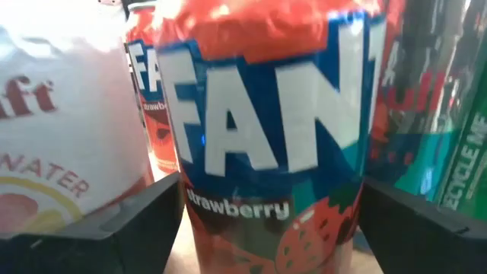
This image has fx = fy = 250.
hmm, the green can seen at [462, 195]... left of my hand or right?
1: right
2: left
1
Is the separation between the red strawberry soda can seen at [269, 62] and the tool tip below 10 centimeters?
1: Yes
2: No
1
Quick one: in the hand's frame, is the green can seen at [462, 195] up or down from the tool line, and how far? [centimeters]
0.6 centimeters down
